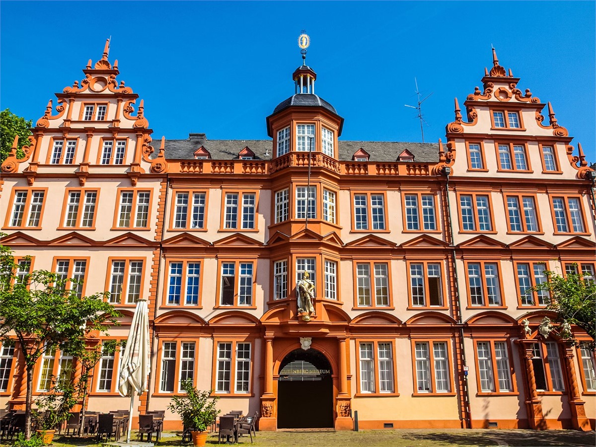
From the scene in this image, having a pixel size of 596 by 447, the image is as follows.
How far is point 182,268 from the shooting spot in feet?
86.7

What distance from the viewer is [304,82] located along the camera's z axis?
31734 mm

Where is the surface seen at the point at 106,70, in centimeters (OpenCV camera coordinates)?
(-1170, -934, 3044)

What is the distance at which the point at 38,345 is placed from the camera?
64.0 ft

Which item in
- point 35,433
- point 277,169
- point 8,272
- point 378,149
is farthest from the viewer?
point 378,149

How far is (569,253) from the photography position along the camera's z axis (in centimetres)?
2748

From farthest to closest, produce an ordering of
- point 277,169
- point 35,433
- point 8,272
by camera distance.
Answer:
point 277,169 > point 8,272 > point 35,433

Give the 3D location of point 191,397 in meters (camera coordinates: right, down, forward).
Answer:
(-4.05, 6.59, 18.97)

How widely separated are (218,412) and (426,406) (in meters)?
10.4

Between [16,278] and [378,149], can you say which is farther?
[378,149]

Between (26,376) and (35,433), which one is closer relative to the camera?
(35,433)

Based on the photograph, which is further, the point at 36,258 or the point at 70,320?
the point at 36,258

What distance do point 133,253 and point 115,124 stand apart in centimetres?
801

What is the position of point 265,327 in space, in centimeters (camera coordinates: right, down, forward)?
(-162, 515, 2483)

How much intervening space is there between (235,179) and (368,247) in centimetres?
836

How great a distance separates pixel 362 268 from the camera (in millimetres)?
26797

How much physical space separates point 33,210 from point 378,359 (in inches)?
799

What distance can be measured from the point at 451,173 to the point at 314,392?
14.7 meters

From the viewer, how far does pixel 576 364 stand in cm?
2547

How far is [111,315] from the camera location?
2241 centimetres

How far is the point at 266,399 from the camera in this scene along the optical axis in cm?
2364

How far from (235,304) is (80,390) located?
8.24 metres

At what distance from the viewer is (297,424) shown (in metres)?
27.4
